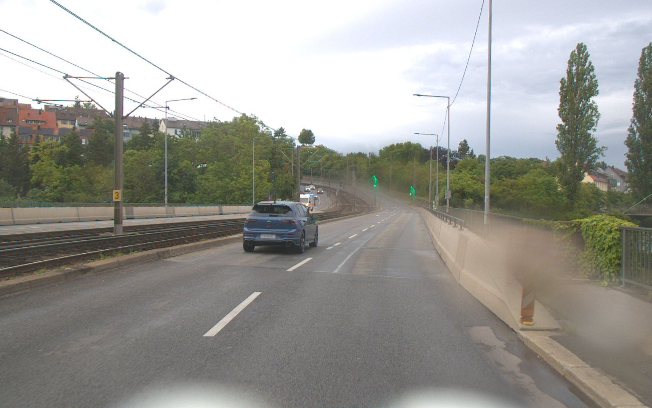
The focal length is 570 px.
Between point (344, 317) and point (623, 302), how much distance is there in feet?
13.4

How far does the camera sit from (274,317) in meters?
7.44

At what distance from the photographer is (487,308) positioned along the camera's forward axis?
8.45 meters

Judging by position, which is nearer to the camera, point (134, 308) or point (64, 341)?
point (64, 341)

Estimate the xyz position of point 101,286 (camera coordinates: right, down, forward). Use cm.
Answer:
(-366, 128, 925)

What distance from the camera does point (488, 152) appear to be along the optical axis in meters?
22.6

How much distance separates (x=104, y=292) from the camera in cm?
886

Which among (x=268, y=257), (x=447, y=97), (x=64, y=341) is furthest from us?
(x=447, y=97)

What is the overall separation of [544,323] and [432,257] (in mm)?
9106

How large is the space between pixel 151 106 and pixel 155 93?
450 mm

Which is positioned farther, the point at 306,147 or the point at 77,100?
the point at 306,147

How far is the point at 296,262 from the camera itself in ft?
44.9

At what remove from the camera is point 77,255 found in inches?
531

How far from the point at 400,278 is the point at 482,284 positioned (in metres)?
2.30

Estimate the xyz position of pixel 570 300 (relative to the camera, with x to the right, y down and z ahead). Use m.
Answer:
(3.64, 1.36, 8.38)

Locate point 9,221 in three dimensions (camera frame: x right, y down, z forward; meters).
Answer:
(-17.27, 0.93, 31.15)

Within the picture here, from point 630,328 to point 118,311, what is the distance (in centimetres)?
630

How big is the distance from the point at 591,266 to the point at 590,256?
9.7 inches

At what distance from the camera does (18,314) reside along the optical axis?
23.4 feet

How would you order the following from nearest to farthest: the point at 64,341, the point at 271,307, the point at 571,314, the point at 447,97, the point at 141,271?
1. the point at 64,341
2. the point at 571,314
3. the point at 271,307
4. the point at 141,271
5. the point at 447,97

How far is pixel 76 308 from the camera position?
7565 millimetres

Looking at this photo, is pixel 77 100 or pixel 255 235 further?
pixel 77 100

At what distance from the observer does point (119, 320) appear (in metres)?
6.95
